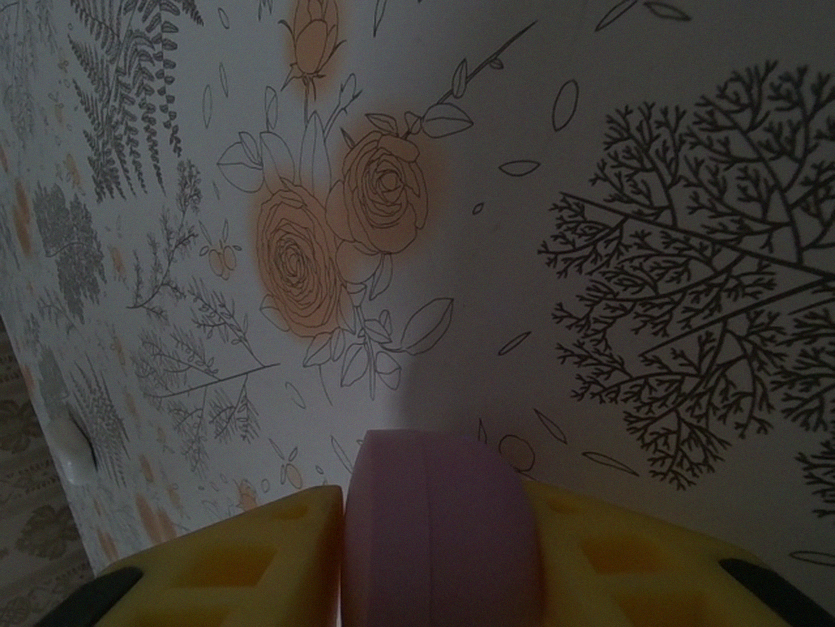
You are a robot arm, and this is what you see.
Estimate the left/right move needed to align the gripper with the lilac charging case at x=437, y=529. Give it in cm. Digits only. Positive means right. +0.1
